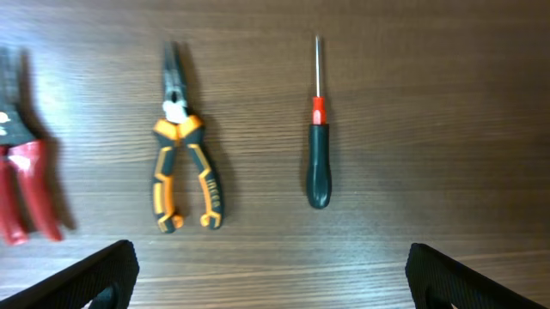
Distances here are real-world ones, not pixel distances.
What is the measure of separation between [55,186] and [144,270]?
11.5 cm

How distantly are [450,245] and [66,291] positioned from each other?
32.4 centimetres

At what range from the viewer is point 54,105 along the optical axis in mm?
242

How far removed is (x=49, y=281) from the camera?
6.4 cm

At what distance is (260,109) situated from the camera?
249 mm

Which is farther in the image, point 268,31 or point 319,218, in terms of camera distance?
point 319,218

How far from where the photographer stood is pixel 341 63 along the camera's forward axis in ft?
0.801

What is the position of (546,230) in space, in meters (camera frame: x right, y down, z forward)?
(0.280, 0.079, 0.283)

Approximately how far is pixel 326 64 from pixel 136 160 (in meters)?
0.192

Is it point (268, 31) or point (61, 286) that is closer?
point (61, 286)

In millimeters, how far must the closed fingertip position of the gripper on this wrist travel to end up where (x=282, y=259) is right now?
198

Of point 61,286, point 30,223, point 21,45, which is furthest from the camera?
point 30,223

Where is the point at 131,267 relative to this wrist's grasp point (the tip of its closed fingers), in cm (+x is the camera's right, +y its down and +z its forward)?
(-4.7, 0.3, -0.3)

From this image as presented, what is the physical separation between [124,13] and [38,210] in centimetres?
18.9

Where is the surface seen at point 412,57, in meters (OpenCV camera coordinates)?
(0.124, -0.085, 0.246)

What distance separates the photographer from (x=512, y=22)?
0.243 metres

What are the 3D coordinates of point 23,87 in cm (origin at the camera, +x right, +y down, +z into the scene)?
(-21.5, -5.7, 23.8)

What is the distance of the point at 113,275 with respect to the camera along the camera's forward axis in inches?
3.21

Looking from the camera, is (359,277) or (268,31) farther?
(359,277)

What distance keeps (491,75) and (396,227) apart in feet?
0.543

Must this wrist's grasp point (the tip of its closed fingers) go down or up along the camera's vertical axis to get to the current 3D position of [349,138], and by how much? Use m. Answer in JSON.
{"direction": "up", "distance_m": 0.049}

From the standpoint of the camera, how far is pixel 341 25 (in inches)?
9.38

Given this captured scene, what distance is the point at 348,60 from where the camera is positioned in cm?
24.4

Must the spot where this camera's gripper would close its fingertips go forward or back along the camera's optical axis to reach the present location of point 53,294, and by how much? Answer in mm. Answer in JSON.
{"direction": "back", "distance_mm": 34}

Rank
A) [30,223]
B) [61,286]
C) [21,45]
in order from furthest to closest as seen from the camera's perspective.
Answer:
[30,223], [21,45], [61,286]

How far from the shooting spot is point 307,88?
24.7cm

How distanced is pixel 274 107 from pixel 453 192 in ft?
0.637
